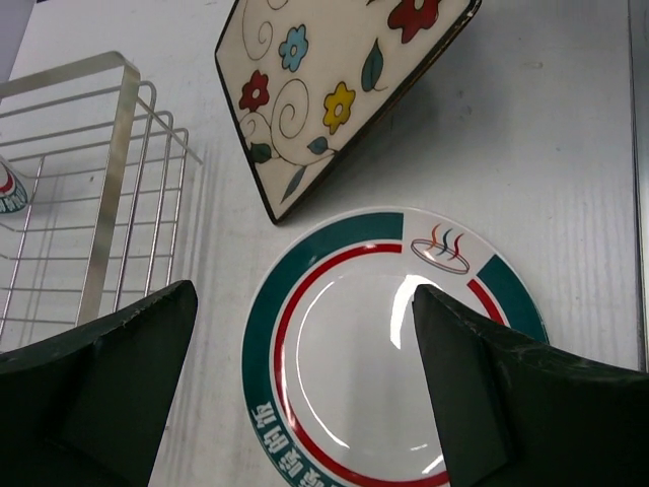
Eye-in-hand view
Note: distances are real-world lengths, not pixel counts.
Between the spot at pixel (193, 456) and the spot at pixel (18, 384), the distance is 0.285 m.
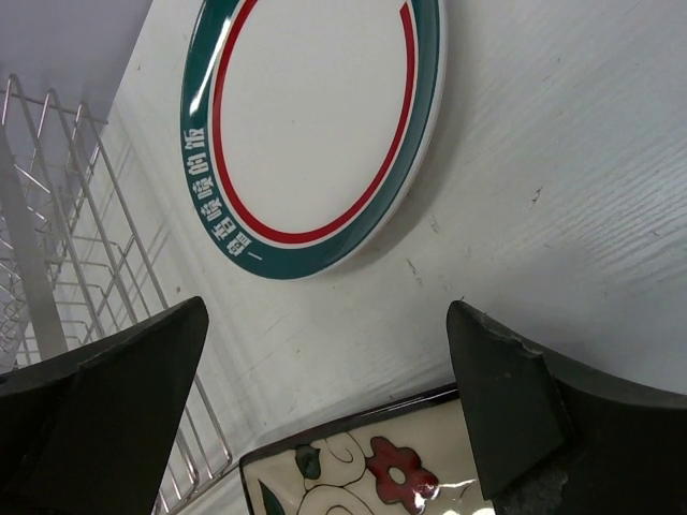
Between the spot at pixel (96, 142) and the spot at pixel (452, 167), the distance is 0.415 m.
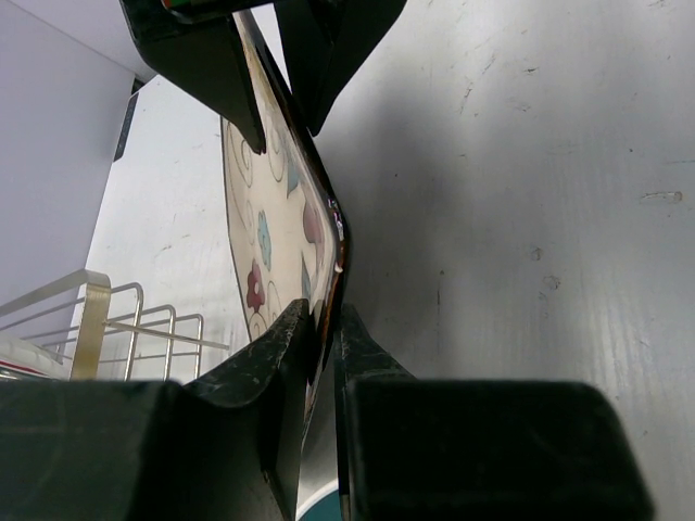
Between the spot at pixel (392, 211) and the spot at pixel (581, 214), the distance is 0.103 m.
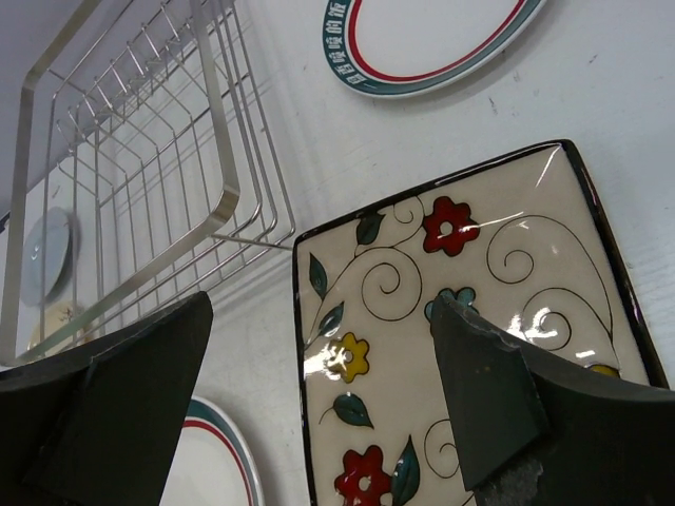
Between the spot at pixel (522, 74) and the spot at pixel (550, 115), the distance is 0.040 m.
